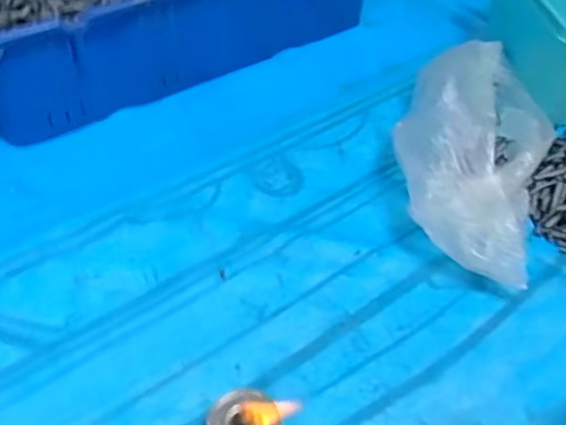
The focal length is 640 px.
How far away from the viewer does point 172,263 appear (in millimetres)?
698

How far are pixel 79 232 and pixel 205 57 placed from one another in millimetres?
329

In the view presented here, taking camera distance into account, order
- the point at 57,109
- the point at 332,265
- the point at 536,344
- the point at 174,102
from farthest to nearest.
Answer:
the point at 174,102
the point at 57,109
the point at 332,265
the point at 536,344

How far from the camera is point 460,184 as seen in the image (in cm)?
66.3

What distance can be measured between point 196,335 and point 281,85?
0.431m

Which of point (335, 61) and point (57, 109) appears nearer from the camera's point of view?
point (57, 109)

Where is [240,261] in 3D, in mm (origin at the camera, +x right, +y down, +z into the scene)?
(-45, 53, 700)

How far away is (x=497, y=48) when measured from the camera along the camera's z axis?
2.767 feet

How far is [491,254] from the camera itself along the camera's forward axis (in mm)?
643

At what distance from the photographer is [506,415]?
0.581 m

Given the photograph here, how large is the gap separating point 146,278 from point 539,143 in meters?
0.486

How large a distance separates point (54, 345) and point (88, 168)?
0.834 ft

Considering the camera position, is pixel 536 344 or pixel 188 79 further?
pixel 188 79

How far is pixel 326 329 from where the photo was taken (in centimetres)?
64.2

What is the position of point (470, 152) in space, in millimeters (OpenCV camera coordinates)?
(204, -65, 690)

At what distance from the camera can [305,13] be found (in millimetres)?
946

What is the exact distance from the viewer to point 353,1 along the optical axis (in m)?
0.999

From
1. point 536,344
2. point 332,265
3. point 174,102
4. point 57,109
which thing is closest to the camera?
point 536,344

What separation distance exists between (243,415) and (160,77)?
51.1 cm

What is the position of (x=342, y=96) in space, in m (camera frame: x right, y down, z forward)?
(0.084, -0.165, 0.900)

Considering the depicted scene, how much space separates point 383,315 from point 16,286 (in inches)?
15.01

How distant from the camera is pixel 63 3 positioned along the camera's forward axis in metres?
1.026

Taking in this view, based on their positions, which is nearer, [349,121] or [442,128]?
[442,128]
